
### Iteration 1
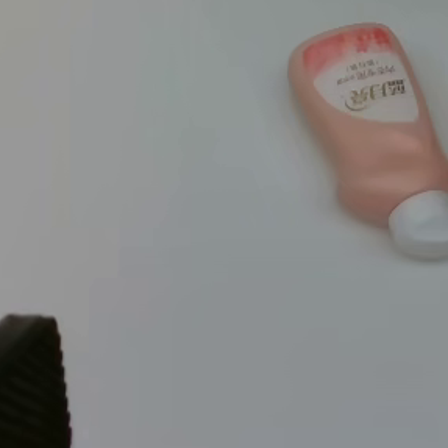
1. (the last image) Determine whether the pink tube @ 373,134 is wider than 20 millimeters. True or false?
true

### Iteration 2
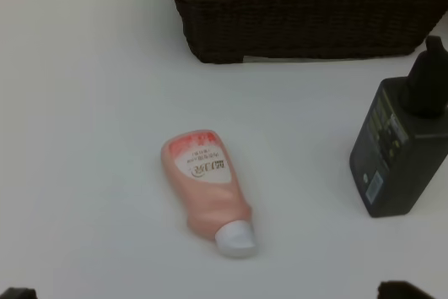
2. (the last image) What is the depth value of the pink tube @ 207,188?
I'd say 400 millimeters.
